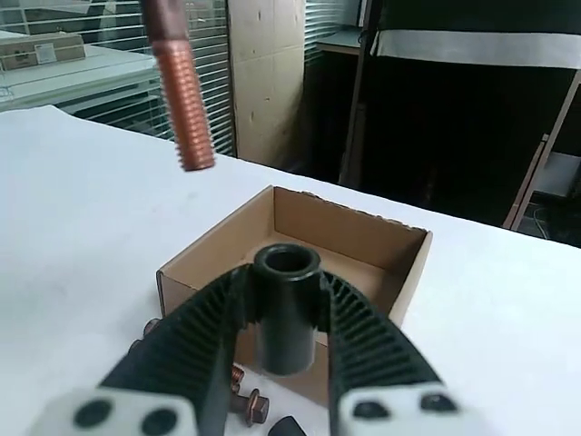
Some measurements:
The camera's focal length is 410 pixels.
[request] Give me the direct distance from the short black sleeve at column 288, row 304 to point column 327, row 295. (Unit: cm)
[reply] It's about 1.2 centimetres.
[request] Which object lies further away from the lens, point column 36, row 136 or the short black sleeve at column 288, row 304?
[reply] Point column 36, row 136 is deeper.
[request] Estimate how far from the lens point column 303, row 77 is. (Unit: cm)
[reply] I'd say 148.9 centimetres.
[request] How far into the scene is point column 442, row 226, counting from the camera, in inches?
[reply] Approximately 17.3 inches.
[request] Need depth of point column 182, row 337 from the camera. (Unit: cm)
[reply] 9.6 centimetres, roughly.
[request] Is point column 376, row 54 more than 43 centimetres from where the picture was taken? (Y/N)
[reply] Y.
